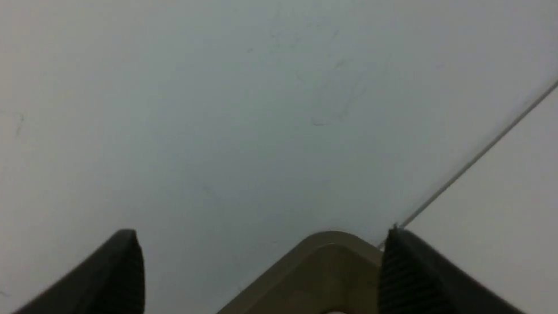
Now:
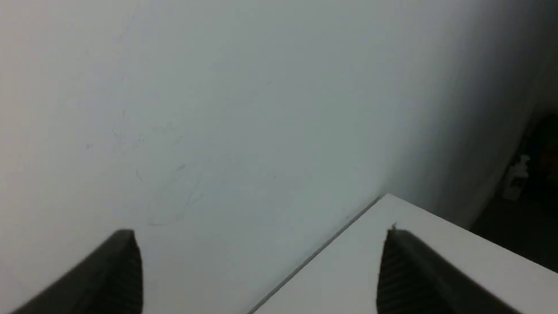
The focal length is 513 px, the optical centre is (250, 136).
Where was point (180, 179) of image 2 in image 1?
[338, 79]
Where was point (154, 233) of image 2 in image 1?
[319, 137]
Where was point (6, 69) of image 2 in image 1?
out of view
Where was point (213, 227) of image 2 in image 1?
[376, 127]
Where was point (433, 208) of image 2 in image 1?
out of view
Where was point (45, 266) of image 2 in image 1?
[223, 175]
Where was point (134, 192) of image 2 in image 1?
[294, 96]
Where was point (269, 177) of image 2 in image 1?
[432, 68]
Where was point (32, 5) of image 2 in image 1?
out of view
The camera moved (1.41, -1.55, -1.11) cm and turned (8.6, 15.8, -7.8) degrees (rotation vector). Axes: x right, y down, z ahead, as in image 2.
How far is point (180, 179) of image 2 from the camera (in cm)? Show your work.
Match in image 1: (338, 79)
Lens distortion: small
Without the rotation = (338, 79) rotated by (-8.6, -15.8, 7.8) degrees = (197, 159)
Disparity in y = 159 − 179 = -20 px
Pixels from centre = 159 − 136 = 23 px
Depth = (focal length × move down − pixels from centre × move ahead) / disparity = (513 × (-1.55) − 23 × (-1.11)) / (-20) = (-795.15 − (-25.53)) / (-20) = -769.62 / (-20) = 38.5 cm
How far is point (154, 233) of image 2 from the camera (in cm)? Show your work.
Match in image 1: (319, 137)
Lens distortion: small
Without the rotation = (319, 137) rotated by (-8.6, -15.8, 7.8) degrees = (171, 215)
Disparity in y = 215 − 233 = -18 px
Pixels from centre = 215 − 136 = 79 px
Depth = (focal length × move down − pixels from centre × move ahead) / disparity = (513 × (-1.55) − 79 × (-1.11)) / (-18) = (-795.15 − (-87.69)) / (-18) = -707.46 / (-18) = 39.3 cm
